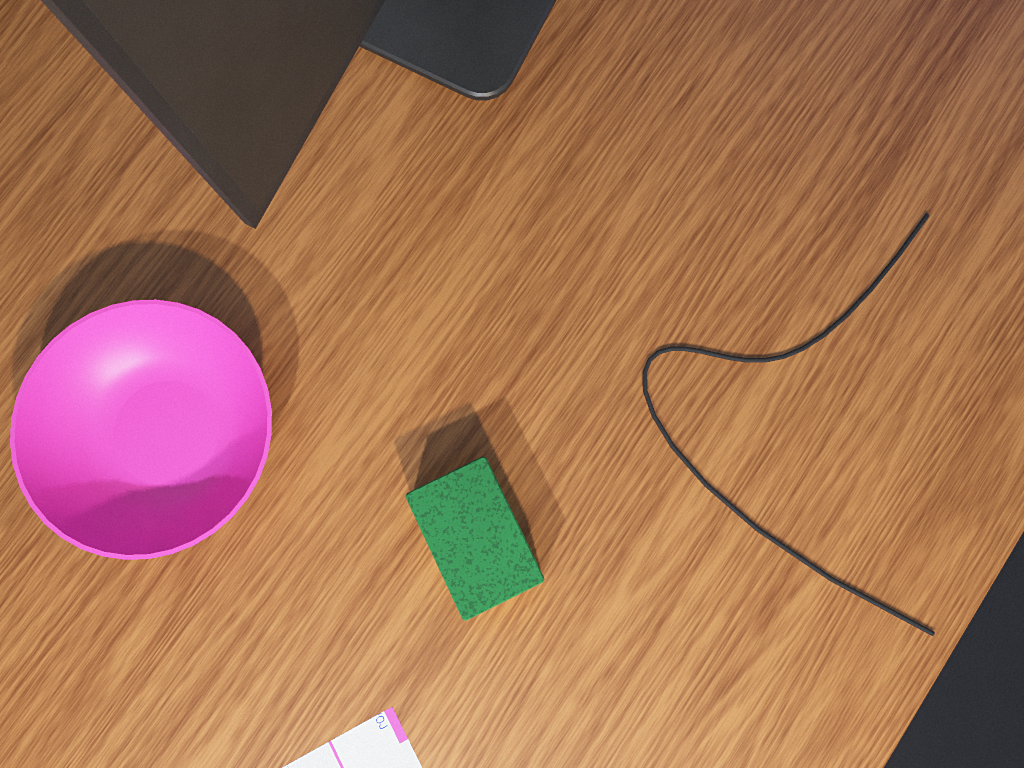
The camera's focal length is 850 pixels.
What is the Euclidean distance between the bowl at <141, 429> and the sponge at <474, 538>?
The distance is about 25.3 cm.
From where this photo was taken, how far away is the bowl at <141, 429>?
That's 61.0 cm.
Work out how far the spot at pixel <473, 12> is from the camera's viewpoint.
That's 65.2 cm.
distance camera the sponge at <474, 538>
The sponge at <474, 538> sits about 56.6 cm away.
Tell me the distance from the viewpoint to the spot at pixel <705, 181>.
That's 64.3 cm.
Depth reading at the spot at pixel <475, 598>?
56.0 cm.
